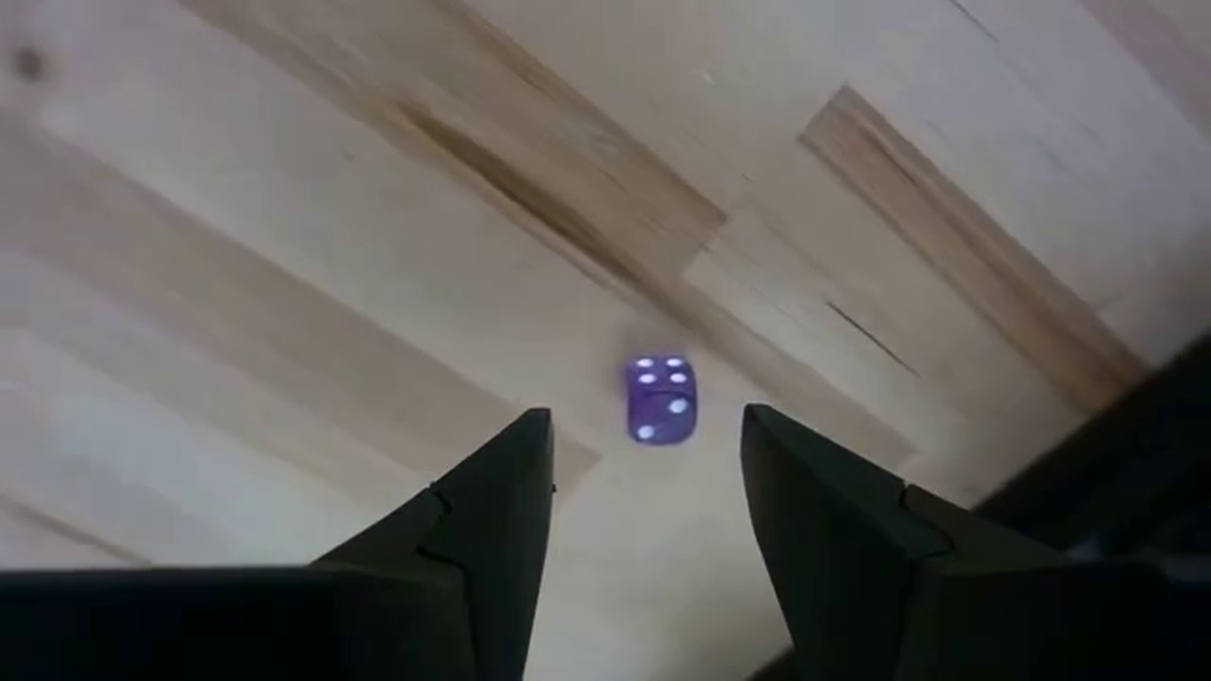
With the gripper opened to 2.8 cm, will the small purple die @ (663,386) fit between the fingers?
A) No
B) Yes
B
